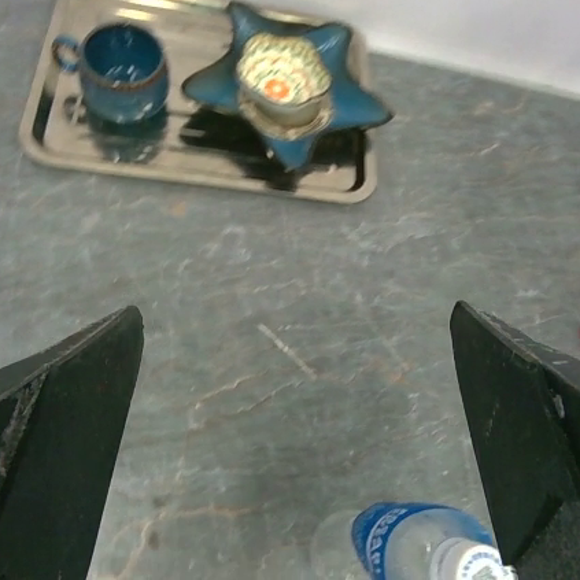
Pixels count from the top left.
> To reach the white cap at (461, 558), does the metal tray at (192, 144) need to go left or right, judging by the image?
right
> to bring the metal tray at (192, 144) to the white cap at (461, 558), closer to camera or farther from camera?
closer
